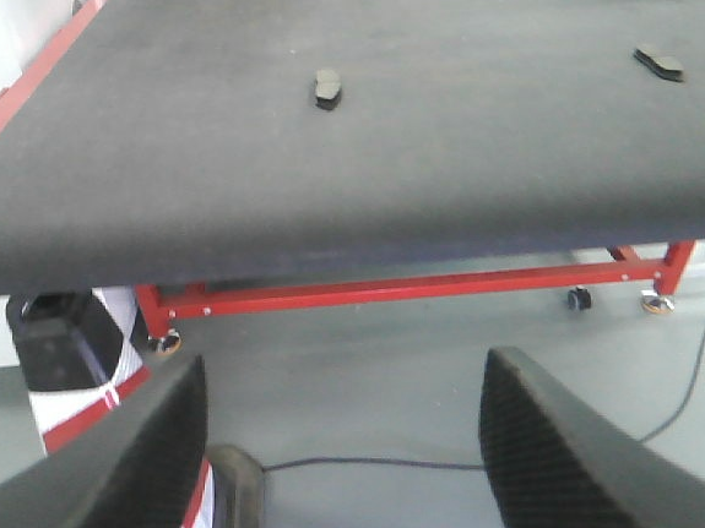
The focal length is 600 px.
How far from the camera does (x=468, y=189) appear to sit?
635 millimetres

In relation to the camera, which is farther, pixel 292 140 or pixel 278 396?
pixel 278 396

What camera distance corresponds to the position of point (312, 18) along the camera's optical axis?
1066 millimetres

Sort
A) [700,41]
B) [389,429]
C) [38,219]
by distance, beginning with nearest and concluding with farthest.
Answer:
[38,219] < [700,41] < [389,429]

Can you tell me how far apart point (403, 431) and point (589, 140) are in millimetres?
800

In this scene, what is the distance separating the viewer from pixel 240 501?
3.747 ft

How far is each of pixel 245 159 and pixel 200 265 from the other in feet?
0.47

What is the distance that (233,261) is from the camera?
61.2 cm

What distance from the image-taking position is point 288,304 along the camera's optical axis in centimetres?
139.4

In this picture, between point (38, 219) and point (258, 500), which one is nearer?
point (38, 219)

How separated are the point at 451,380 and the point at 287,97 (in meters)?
0.83

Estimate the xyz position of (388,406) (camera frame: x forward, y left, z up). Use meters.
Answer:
(1.353, -0.079, -0.313)

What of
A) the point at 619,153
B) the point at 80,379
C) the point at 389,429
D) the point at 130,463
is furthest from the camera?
the point at 389,429

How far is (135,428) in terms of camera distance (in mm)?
90

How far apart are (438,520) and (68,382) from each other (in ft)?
2.38

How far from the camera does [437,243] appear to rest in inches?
24.63

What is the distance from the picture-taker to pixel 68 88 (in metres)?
0.85

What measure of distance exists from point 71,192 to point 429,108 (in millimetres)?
435

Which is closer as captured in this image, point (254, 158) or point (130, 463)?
point (130, 463)

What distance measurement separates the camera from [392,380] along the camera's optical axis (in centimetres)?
140.9

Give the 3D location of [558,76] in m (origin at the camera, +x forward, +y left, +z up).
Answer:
(0.830, -0.284, 0.259)

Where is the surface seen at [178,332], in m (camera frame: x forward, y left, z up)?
(1.549, 0.442, -0.174)

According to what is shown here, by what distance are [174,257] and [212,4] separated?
0.74 metres
